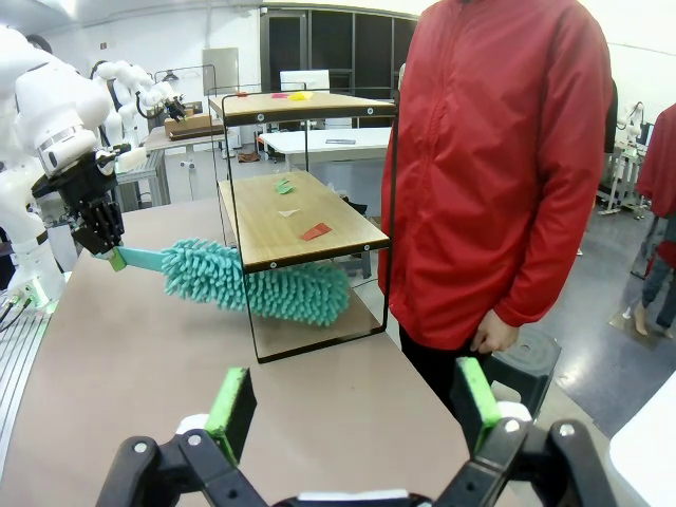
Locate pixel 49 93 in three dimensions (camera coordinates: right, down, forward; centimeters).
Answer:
(-41.4, -24.1, 39.2)

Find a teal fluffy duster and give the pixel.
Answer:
[254,279]

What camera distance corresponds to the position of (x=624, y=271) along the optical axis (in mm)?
2160

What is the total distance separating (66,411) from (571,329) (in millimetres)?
2043

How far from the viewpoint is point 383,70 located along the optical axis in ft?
23.656

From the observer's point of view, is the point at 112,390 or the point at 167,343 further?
the point at 167,343

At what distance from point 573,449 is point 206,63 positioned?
682.4cm

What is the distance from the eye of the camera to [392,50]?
7.019m

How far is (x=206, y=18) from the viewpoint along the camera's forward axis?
16.743 ft

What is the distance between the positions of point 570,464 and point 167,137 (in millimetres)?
2745

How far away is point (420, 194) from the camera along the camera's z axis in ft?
1.992

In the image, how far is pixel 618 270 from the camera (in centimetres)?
217.8

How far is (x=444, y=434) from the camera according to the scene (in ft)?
1.364

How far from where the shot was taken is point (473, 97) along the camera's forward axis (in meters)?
0.484

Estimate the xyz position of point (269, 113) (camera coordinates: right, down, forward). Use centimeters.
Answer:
(-7.4, -16.1, 38.6)

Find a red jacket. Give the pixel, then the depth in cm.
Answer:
(496, 170), 49.5 cm

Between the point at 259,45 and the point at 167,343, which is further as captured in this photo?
the point at 259,45

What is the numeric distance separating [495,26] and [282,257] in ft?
1.480

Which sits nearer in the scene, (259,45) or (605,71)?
(605,71)
